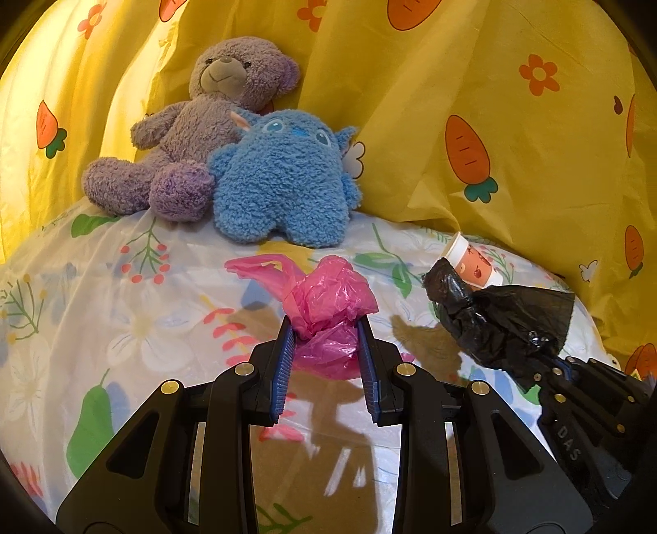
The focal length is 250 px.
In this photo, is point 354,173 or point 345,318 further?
point 354,173

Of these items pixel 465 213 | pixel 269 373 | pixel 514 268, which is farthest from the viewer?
pixel 465 213

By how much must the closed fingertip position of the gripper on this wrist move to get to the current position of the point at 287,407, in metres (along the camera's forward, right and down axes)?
(0.018, -0.025, 0.064)

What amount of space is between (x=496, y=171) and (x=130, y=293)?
549 millimetres

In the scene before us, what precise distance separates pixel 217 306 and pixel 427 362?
0.195 metres

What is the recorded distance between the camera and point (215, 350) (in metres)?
0.170

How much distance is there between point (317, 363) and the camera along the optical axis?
11.0 cm

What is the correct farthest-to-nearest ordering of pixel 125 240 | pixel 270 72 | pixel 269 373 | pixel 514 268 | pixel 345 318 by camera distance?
pixel 514 268
pixel 270 72
pixel 125 240
pixel 345 318
pixel 269 373

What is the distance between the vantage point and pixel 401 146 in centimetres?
28.6

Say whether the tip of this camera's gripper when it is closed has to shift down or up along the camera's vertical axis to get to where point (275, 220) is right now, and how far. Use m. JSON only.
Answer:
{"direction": "up", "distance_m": 0.083}

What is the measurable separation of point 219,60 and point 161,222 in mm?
272

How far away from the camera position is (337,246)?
31.2 cm

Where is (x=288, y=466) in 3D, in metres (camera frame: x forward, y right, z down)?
(0.115, -0.022, 0.126)

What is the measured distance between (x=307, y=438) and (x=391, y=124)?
1.108ft

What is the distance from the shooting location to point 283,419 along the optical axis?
141 mm

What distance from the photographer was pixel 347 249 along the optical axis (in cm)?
30.6

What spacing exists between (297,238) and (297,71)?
31.6cm

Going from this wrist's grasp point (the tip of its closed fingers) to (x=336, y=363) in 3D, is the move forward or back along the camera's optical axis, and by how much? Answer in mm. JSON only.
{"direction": "back", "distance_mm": 21}

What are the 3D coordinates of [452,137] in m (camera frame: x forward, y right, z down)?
(0.331, 0.206, -0.201)

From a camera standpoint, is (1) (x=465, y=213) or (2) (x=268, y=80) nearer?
(2) (x=268, y=80)

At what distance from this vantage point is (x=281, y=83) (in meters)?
0.352

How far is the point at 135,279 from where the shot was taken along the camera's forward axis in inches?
7.44

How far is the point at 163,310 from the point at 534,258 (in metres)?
0.579

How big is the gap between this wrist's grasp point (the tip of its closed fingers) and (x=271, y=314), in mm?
94

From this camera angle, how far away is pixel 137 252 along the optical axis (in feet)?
0.697

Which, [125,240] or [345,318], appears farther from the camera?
[125,240]

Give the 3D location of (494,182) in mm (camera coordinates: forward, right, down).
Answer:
(362, 306, -144)
